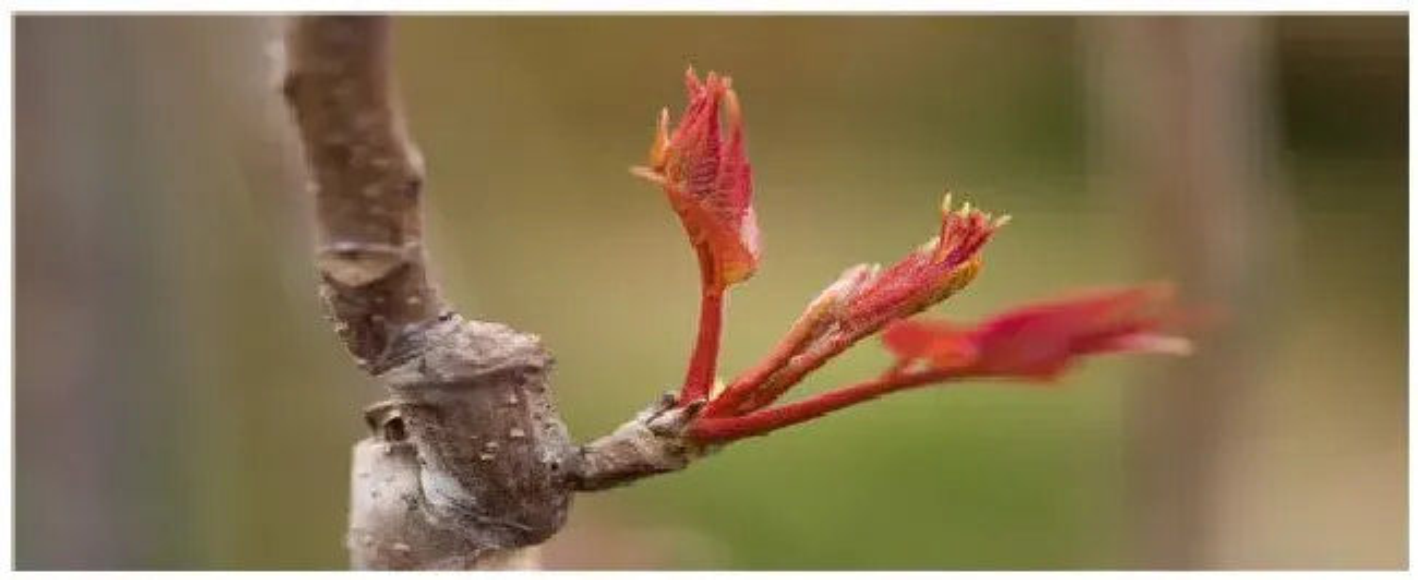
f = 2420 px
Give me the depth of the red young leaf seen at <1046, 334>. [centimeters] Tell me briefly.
The red young leaf seen at <1046, 334> sits about 20.9 cm away.
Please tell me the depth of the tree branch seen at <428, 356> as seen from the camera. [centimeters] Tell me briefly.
20.8 cm from the camera.
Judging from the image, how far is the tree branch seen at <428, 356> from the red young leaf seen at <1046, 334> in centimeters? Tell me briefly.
About 5.3 cm.
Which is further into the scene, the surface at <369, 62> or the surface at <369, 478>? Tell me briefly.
It's the surface at <369, 478>.
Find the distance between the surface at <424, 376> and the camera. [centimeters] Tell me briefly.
Roughly 21.0 cm.
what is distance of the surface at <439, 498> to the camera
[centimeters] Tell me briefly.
It's 22.0 cm away.
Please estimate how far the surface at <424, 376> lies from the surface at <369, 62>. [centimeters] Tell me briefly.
Straight line: 3.6 cm.
